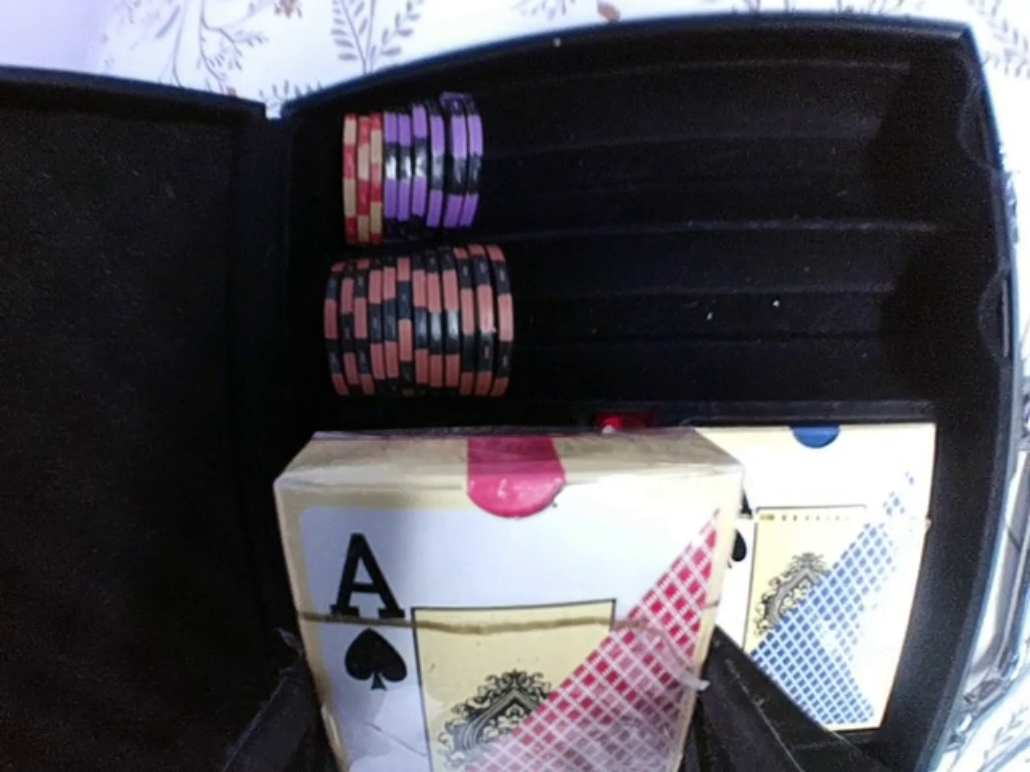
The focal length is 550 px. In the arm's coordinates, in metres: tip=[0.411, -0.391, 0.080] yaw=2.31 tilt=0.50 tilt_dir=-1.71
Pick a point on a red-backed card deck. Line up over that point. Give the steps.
Red-backed card deck: pixel (515, 611)
Spot straight below the gripper: (512, 655)
Error right in the picture ≈ 0.008 m
Error up in the picture ≈ 0.021 m
Picture right, in the arm's axes = (cos(yaw), sin(yaw)) = (cos(2.31), sin(2.31)) = (-0.674, 0.739)
Picture up, in the arm's axes = (-sin(yaw), cos(yaw)) = (-0.739, -0.674)
Move = error right * picture right + error up * picture up = 0.008 * (-0.674, 0.739) + 0.021 * (-0.739, -0.674) = (-0.021, -0.008) m
New position = tip + move = (0.411, -0.391) + (-0.021, -0.008) = (0.390, -0.399) m
Distance to move = sqrt((-0.021)^2 + (-0.008)^2) = 0.022 m
Already lined up (within 0.02 m)? 0.022 >= 0.02, so no
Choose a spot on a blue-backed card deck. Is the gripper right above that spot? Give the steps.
Blue-backed card deck: pixel (837, 579)
Spot straight below the gripper: (512, 655)
Error right in the picture ≈ 0.070 m
Error up in the picture ≈ -0.002 m
Picture right, in the arm's axes = (cos(yaw), sin(yaw)) = (cos(2.31), sin(2.31)) = (-0.674, 0.739)
Picture up, in the arm's axes = (-sin(yaw), cos(yaw)) = (-0.739, -0.674)
Move = error right * picture right + error up * picture up = 0.070 * (-0.674, 0.739) + (-0.002) * (-0.739, -0.674) = (-0.046, 0.053) m
New position = tip + move = (0.411, -0.391) + (-0.046, 0.053) = (0.365, -0.338) m
Distance to move = sqrt((-0.046)^2 + 0.053^2) = 0.070 m
Lined up (within 0.02 m)? 0.070 >= 0.02, so no
